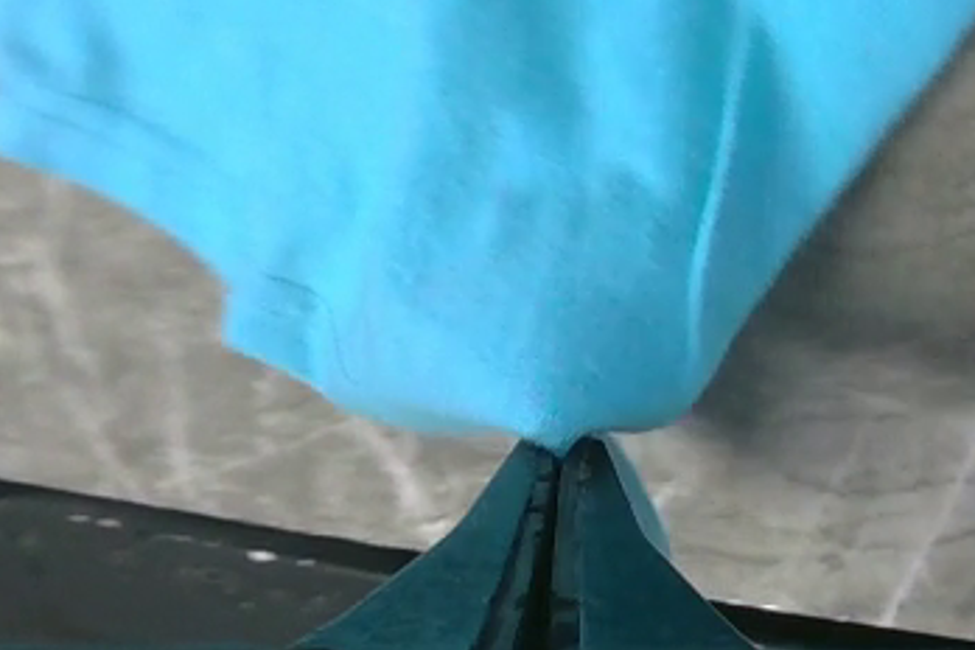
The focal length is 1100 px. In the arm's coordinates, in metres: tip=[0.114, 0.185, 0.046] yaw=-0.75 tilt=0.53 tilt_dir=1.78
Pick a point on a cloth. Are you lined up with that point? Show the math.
Cloth: at (488, 1)
Going straight down, the gripper lands at: (601, 421)
Gap right in the image: about -0.026 m
Gap up in the image: about 0.052 m
Image right, in the arm's axes = (cos(yaw), sin(yaw)) = (cos(-0.75), sin(-0.75)) = (0.732, -0.682)
Image up, in the arm's axes = (-sin(yaw), cos(yaw)) = (0.682, 0.732)
Move = gap right * image right + gap up * image up = -0.026 * (0.732, -0.682) + 0.052 * (0.682, 0.732) = (0.016, 0.056) m
Target = tip + move = (0.114, 0.185) + (0.016, 0.056) = (0.130, 0.241) m
Distance to move = sqrt(0.016^2 + 0.056^2) = 0.058 m
Lined up (within 0.02 m)? 0.058 >= 0.02, so no
